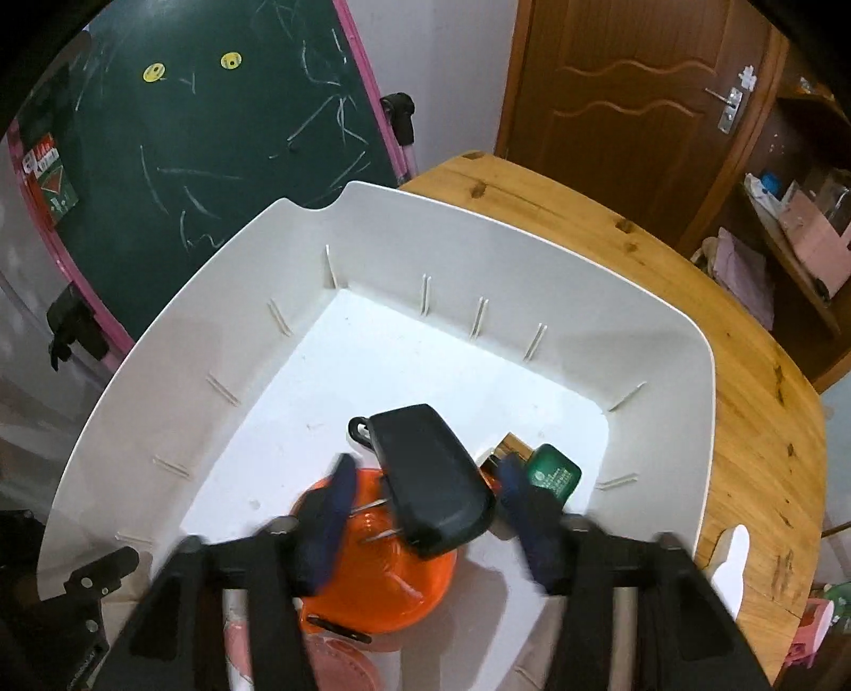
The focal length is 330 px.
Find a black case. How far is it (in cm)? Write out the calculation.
Pixel: (431, 473)
Edge pixels: (383, 494), (472, 459)
Size in the image = sqrt((472 - 383)**2 + (494 - 459)**2) = 96 px
Actual size ~ 3.4 cm
Distance from the camera = focal length * actual size / size in the image = 330 * 3.4 / 96 = 11.7 cm
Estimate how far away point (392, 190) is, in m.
0.155
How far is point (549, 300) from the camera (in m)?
0.165
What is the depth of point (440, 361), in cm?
20.8
